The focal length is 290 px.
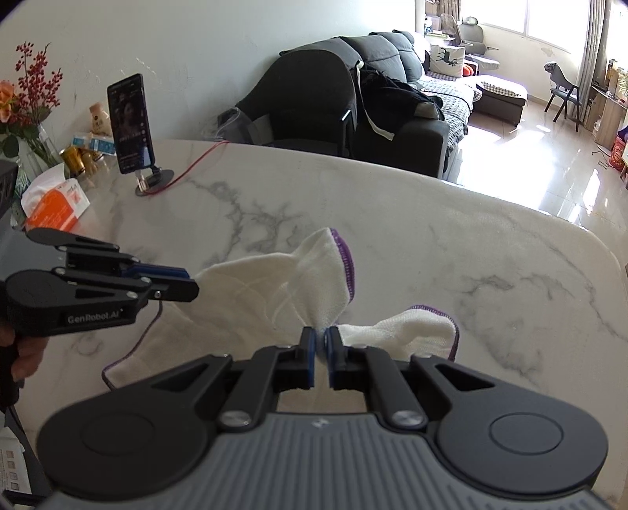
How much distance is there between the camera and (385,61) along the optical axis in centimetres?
162.0

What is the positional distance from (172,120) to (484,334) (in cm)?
107.3

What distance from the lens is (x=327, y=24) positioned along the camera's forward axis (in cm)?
134.6

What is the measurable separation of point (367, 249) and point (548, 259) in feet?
0.731

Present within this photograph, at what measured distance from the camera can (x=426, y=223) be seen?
0.328 m

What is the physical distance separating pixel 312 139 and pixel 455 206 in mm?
893

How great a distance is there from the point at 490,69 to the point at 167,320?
14.252ft

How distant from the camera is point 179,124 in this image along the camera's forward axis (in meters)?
0.872

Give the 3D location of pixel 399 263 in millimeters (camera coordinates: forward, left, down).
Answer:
(292, -77, 1)

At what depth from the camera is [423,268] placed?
283mm

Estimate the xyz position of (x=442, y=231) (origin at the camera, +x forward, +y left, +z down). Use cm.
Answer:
(31.6, -13.7, -3.6)

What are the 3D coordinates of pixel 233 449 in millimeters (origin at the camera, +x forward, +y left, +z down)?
(45, 17, 35)

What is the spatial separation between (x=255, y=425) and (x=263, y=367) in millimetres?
31

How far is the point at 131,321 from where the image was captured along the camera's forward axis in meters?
0.145

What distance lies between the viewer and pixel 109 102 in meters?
0.338

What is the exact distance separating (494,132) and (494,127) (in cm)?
14.3

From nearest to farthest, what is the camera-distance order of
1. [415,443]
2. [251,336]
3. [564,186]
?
[415,443] → [251,336] → [564,186]

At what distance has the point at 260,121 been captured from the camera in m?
1.119

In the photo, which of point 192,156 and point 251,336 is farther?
point 192,156

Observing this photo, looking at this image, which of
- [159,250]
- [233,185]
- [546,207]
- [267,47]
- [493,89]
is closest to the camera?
[159,250]

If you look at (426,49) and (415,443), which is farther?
(426,49)

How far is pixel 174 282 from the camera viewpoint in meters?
0.195

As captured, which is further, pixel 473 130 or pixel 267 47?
pixel 473 130
